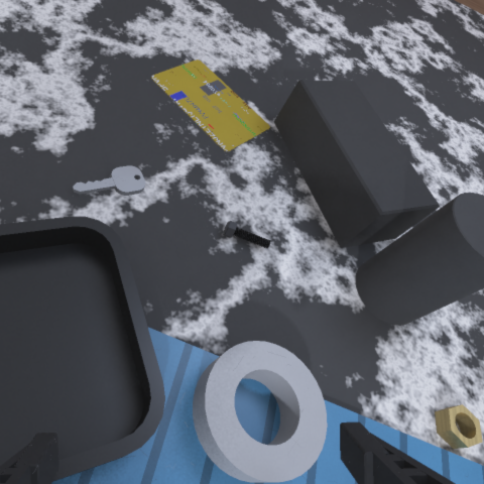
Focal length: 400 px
### left or right to line up w/ the block at pixel (352, 163)?
right

### The gripper needs to line up with the roll of tape at pixel (290, 399); what side-to-side move does that take? [millimetres] Digits only. Positive means right.
46

### Which way is the nut at pixel (464, 424) from the fingertips, left or right, and how far? [millimetres] Digits only. Count right as positive.
152

### Operator check: the cylinder at pixel (444, 259) left or right of TCP?
right

### Which way is the bolt at pixel (245, 235), left or right of the gripper jaws?
right

### How far away is the key at pixel (116, 182) from the hand's fingertips? [millimetres] Digits only.
156

